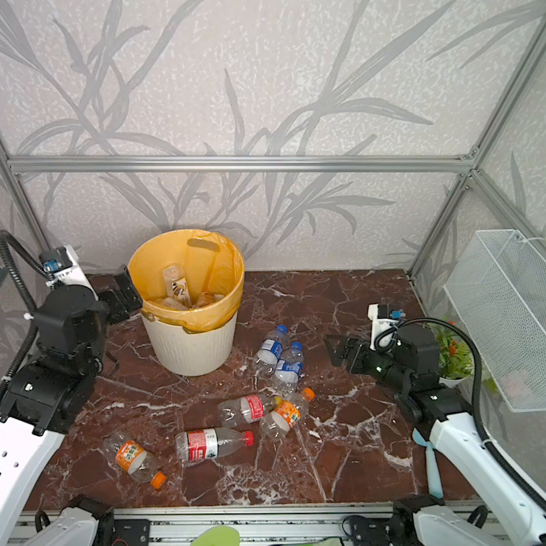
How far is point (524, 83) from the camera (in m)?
0.805
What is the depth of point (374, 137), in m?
0.937
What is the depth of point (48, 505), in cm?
79.9
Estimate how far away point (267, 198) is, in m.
1.068
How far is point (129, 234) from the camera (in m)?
1.160
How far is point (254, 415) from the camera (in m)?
0.876
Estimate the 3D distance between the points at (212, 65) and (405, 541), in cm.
102.3
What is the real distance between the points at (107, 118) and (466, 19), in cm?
78.7
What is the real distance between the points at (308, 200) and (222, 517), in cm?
84.0
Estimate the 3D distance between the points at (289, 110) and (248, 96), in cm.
10.3
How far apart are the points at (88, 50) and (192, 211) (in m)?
0.450
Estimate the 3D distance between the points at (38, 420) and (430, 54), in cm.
100.5
